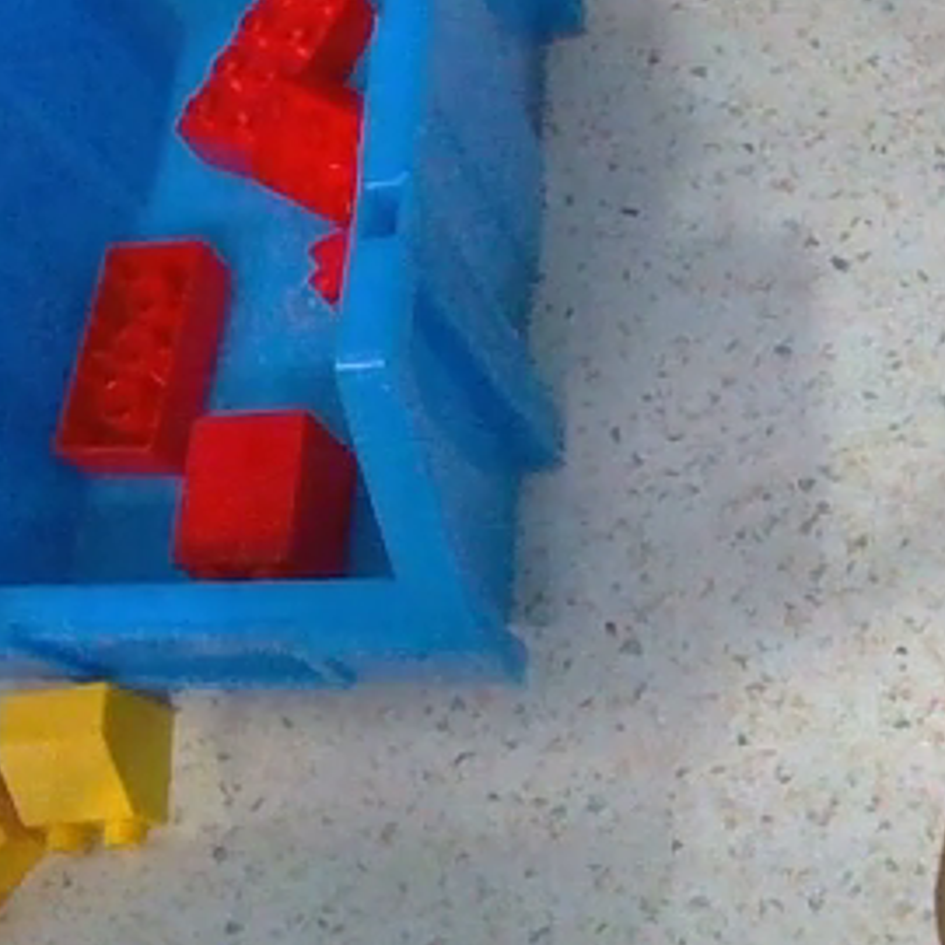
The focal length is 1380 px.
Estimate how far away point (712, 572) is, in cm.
31.5
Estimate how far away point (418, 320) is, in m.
0.27
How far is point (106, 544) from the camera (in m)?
0.37
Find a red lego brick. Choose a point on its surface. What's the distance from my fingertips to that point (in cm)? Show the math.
Where the fingertips would meet: at (438, 848), depth: about 9.3 cm
Red lego brick: at (145, 362), depth: about 37.3 cm
Forward = object depth - fingertip depth = 37.3 - 9.3 = 28.0 cm
Right of the fingertips: about -7.6 cm
Down from the fingertips: about -2.8 cm
Straight-line distance = sqrt(forward^2 + right^2 + down^2) = sqrt(28.0^2 + (-7.6)^2 + (-2.8)^2) = 29.1 cm
